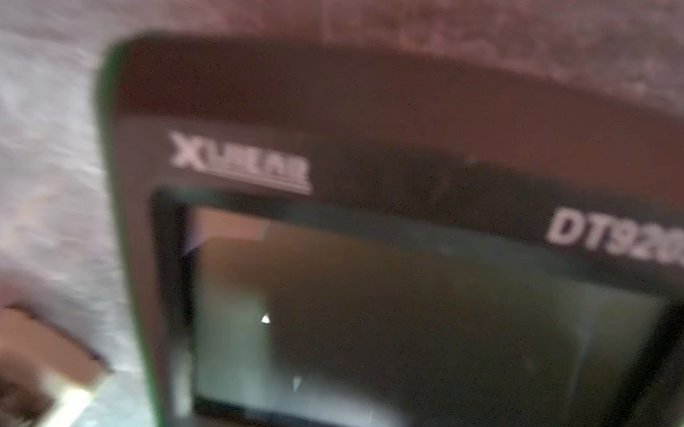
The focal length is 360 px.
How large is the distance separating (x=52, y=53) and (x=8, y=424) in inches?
3.26

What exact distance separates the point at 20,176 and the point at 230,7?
60mm

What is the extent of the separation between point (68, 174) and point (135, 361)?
54mm

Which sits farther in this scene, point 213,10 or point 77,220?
point 77,220

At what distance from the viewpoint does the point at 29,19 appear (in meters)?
0.067

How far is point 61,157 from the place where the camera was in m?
0.079

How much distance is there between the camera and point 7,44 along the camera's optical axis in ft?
0.228

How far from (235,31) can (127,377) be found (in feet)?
0.324

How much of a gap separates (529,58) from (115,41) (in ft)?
0.220

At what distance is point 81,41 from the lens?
0.218 feet

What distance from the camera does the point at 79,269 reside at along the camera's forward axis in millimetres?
93

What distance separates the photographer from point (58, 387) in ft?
0.341

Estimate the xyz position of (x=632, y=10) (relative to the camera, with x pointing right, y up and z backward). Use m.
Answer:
(0.041, 0.027, -0.048)

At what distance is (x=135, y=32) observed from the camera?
0.210ft

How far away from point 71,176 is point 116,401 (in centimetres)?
7.4

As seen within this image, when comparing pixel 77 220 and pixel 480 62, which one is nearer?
pixel 480 62

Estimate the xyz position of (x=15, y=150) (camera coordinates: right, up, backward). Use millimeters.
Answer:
(-65, 12, -80)

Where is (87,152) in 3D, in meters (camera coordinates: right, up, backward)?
(-0.049, 0.011, -0.077)

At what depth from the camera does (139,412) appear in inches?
4.72

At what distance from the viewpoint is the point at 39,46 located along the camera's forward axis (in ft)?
0.224
